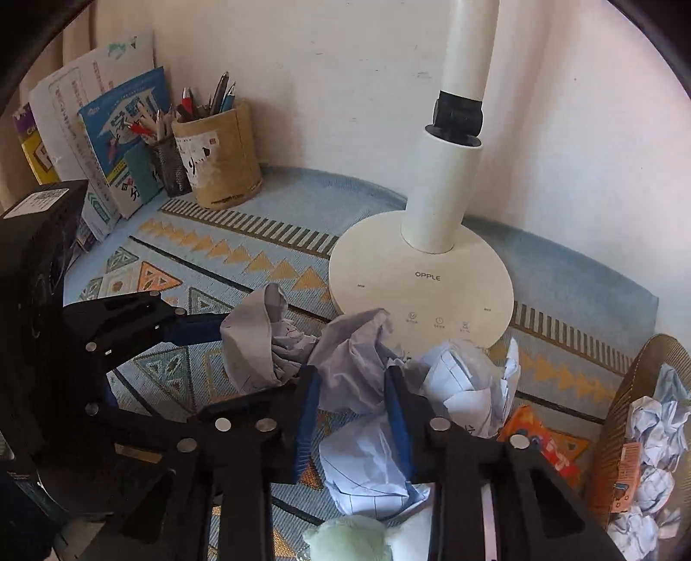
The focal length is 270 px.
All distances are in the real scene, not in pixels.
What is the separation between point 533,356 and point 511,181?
0.542ft

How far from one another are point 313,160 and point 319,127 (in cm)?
4.7

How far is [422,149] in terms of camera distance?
15.6cm

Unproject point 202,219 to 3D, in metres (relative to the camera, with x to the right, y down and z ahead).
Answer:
(-0.179, -0.106, 0.277)

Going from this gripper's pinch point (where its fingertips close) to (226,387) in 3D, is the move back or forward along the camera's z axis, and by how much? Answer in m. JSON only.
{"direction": "forward", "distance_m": 0.040}

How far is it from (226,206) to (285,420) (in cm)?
28.7

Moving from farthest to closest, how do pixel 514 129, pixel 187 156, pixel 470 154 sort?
pixel 187 156 > pixel 514 129 > pixel 470 154

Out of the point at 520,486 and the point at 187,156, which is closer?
the point at 520,486

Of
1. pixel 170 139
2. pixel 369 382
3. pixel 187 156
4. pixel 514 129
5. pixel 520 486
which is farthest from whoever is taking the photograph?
pixel 170 139

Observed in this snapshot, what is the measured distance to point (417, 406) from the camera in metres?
0.089

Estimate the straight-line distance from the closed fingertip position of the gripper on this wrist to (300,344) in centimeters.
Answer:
3.1

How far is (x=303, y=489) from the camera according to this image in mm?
133

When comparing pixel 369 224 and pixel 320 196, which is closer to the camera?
pixel 369 224

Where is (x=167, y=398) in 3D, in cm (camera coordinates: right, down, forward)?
(-13.9, 7.1, 16.0)

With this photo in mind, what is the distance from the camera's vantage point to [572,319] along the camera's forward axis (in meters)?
0.200

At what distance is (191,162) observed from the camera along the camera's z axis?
0.740 ft

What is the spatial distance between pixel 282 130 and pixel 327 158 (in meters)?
0.069

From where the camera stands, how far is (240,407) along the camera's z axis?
10.5cm

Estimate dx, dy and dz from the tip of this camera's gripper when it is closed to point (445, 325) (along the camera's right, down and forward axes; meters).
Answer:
(0.067, -0.023, 0.051)

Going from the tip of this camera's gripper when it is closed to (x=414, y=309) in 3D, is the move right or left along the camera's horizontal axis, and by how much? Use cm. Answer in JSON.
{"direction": "right", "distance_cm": 4.6}

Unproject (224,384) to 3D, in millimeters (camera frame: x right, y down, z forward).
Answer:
(-89, 56, 171)

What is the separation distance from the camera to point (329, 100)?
215 mm

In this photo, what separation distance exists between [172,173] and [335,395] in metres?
0.386

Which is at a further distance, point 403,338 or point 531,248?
point 531,248

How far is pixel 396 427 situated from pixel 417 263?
15.2 cm

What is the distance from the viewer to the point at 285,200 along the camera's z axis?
0.289 m

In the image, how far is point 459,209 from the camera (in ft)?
0.599
